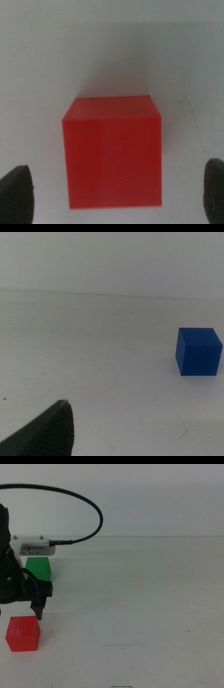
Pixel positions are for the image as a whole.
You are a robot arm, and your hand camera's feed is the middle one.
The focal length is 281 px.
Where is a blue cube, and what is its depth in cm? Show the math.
Pixel: (198, 350)
Edges: (199, 328), (199, 375)
Size in the image = 375 - 328 = 47 px
Physical size ≈ 6.9 cm
Distance = focal length * physical size / size in the image = 281 * 6.9 / 47 = 41.3 cm
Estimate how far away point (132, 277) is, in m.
0.634
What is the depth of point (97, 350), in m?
0.445
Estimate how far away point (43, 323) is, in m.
0.500
